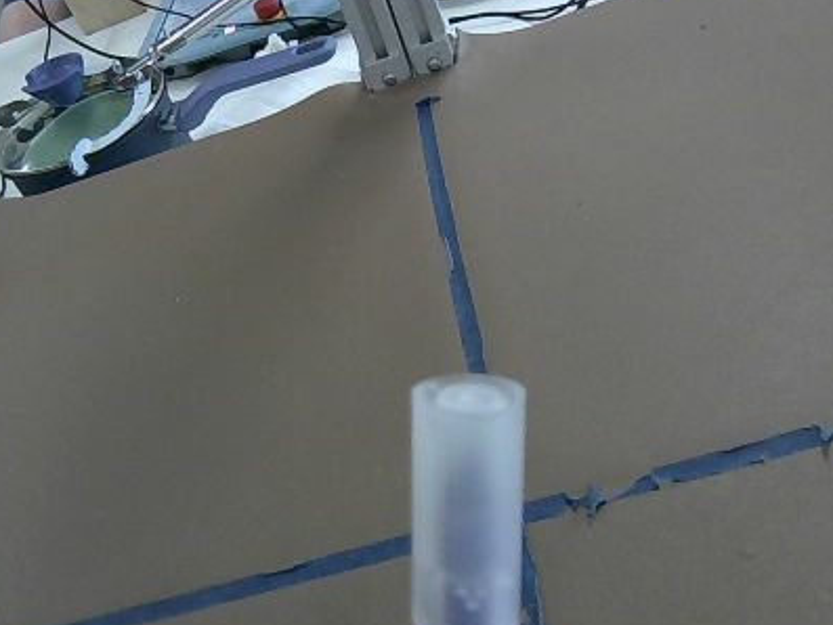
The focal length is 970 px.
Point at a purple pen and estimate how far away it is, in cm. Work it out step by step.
Pixel: (468, 418)
Edges: (414, 574), (519, 574)
Apparent size = 519 − 414 = 105 px
True size ≈ 1.5 cm
Depth = focal length × true size ÷ apparent size = 970 × 1.5 ÷ 105 = 13.9 cm
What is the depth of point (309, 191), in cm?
63.0
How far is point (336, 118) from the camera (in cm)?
68.8
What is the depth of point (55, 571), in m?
0.458
